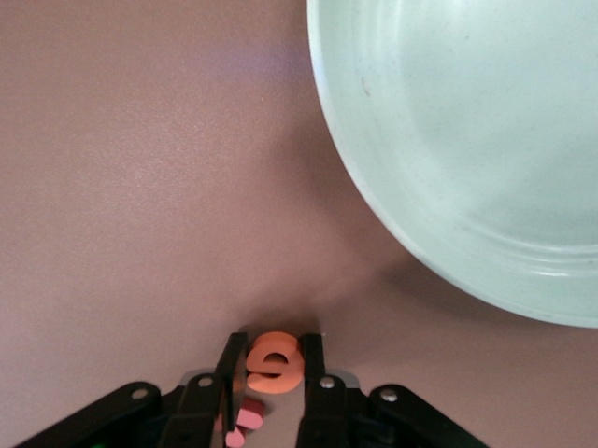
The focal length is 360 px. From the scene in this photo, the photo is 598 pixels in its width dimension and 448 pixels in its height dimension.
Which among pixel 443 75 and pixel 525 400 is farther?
pixel 525 400

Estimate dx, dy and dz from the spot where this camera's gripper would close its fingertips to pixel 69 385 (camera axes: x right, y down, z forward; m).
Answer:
(-0.099, 0.016, 0.006)

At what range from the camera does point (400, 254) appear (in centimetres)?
14.6

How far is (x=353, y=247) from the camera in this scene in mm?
146

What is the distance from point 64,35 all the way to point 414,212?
0.476 ft

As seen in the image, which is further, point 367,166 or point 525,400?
point 525,400

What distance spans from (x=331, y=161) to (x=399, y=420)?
0.089 metres

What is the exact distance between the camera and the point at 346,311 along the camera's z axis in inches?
6.01

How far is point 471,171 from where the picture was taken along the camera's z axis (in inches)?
5.16

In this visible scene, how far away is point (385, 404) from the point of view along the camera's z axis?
0.346ft

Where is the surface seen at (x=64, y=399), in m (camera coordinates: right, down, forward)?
(-0.114, 0.084, 0.172)

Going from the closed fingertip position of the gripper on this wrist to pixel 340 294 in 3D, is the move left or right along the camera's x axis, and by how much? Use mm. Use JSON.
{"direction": "right", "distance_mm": 27}

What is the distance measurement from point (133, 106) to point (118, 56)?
19 mm

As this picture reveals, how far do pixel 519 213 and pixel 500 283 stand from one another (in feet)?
0.097

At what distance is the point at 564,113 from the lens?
0.126 metres

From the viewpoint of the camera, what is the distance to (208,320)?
15.8 cm

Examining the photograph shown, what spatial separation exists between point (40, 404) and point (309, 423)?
156mm

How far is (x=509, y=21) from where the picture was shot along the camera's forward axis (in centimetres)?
12.0

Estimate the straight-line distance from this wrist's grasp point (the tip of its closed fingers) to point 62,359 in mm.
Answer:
101

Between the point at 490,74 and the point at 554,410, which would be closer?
the point at 490,74

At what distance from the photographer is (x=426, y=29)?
12.2cm

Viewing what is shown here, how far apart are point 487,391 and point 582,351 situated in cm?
4.2

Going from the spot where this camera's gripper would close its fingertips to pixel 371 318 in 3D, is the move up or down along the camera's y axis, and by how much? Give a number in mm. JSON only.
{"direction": "up", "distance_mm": 20}

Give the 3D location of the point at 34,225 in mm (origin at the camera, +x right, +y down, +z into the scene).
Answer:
(-114, 0, 153)

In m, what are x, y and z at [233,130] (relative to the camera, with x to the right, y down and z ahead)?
(-0.026, -0.037, 0.139)
